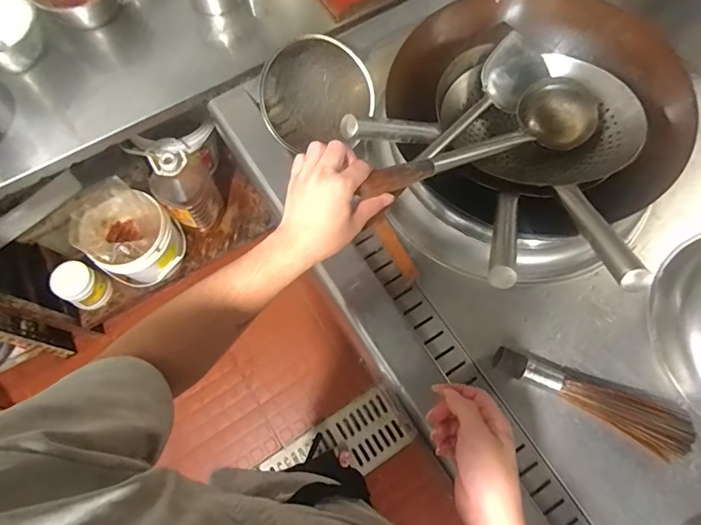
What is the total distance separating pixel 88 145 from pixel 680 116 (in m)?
0.989

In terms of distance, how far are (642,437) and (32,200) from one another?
1.454 metres

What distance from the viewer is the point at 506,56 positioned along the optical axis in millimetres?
810

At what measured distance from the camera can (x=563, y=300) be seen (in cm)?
75.5

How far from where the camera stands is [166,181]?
1.244m

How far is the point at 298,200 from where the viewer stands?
1.597 feet

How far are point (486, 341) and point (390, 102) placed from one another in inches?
17.45

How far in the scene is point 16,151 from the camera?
2.702 feet

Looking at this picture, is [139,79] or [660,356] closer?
[660,356]

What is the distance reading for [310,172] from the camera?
49.1 cm

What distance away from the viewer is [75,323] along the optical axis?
1.417m

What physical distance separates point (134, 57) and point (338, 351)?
3.299 ft

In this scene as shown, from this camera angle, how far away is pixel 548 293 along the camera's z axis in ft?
2.486

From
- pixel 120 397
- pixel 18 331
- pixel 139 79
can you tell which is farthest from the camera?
pixel 18 331

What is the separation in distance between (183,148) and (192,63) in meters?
0.454

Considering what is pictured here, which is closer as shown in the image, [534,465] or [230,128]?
[534,465]

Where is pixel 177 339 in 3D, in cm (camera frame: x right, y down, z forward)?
(-17.3, 7.7, 44.3)

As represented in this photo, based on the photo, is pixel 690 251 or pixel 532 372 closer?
pixel 532 372

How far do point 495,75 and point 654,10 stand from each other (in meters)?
0.391

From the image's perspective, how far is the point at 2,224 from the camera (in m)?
1.179

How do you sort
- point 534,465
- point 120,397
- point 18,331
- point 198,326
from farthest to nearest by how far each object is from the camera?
point 18,331 → point 534,465 → point 198,326 → point 120,397

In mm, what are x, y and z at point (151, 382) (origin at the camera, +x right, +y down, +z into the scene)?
(-172, 104, 384)

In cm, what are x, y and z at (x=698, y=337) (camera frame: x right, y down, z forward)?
(55.2, 11.9, 70.4)
